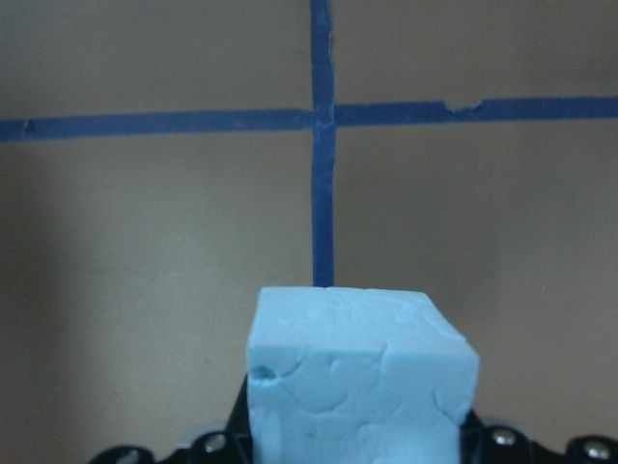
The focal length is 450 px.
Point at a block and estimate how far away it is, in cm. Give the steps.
Location: (363, 376)
Opposite edges: (248, 375), (477, 375)
Size in pixels = 477 - 248 = 229 px
Physical size ≈ 6.1 cm
Depth = focal length · physical size / size in pixels = 450 · 6.1 / 229 = 12.0 cm
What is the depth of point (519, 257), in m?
0.21
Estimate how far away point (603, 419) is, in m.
0.22
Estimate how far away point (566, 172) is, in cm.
20.2
